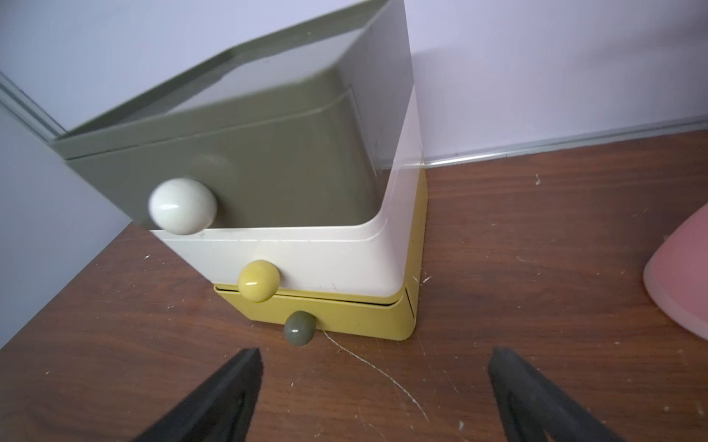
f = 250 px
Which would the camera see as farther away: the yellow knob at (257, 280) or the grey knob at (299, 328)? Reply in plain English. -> The grey knob is more distant.
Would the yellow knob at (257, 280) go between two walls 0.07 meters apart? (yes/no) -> Yes.
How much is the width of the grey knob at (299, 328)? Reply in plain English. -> I'd say 0.028 meters.
